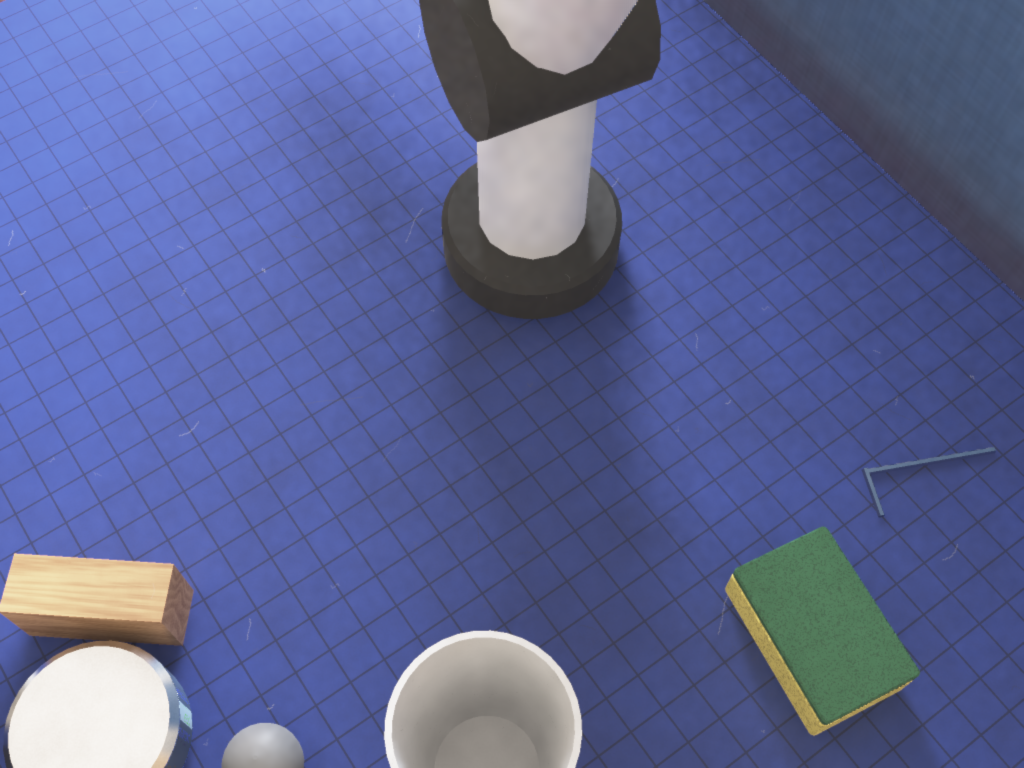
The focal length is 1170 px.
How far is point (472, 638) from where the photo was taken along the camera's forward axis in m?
0.516

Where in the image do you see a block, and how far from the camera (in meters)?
(97, 599), 0.586 meters

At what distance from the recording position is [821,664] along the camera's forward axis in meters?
0.584

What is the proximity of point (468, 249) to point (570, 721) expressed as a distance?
11.81 inches

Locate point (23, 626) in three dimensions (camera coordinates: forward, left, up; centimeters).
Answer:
(60.6, 25.4, -12.6)

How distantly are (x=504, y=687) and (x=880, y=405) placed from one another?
28.7cm

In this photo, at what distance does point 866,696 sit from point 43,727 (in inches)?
15.84

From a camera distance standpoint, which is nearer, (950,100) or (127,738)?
(127,738)

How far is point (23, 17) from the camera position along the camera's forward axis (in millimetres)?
830

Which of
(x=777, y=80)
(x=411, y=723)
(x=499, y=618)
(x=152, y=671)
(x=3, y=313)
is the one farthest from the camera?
(x=777, y=80)

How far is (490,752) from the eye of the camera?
1.937 ft

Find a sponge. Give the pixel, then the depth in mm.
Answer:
[820, 630], 592 mm

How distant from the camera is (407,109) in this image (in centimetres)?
79.2

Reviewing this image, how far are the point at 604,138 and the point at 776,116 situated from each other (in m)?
0.119

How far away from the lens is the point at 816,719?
579 millimetres

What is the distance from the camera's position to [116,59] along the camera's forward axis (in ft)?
2.664

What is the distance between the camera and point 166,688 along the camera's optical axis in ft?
1.886

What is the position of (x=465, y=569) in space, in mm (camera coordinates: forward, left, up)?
(640, 25, -102)

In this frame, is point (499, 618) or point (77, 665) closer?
point (77, 665)
